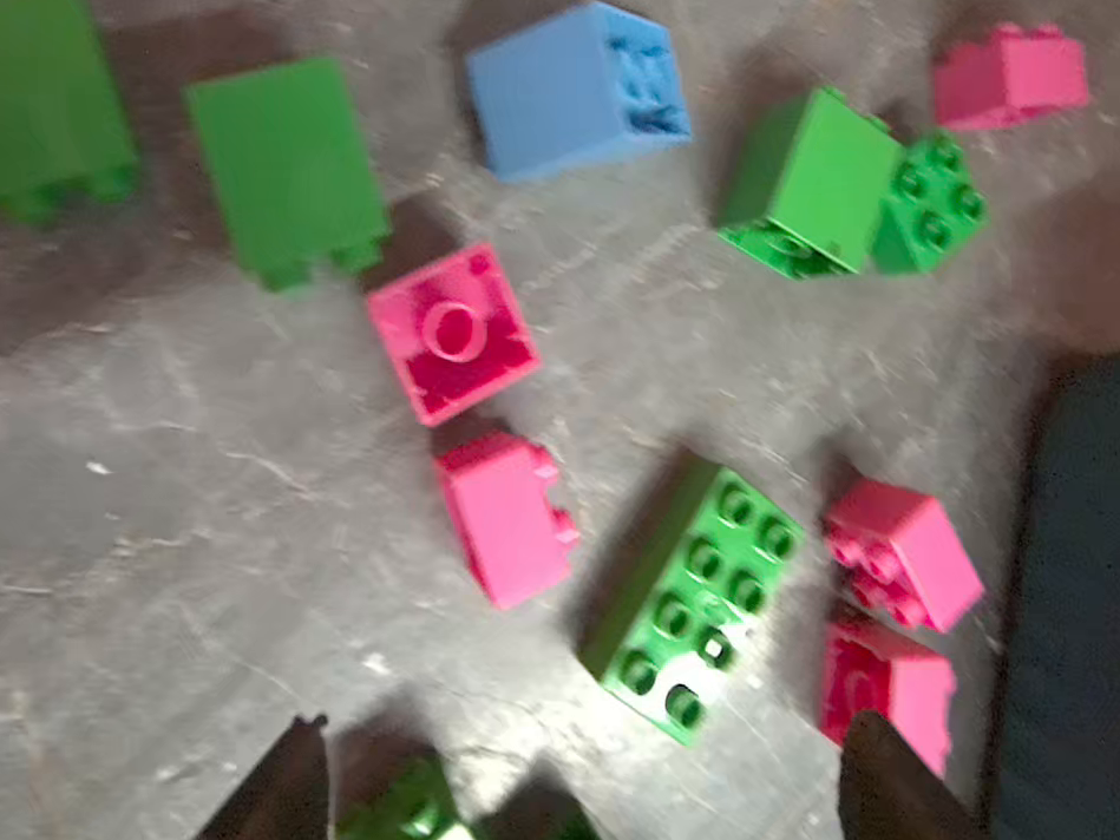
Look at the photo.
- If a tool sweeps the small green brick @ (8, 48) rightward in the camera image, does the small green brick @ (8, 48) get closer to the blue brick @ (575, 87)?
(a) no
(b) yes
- b
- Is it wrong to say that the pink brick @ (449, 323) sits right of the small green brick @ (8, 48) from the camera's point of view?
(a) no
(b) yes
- a
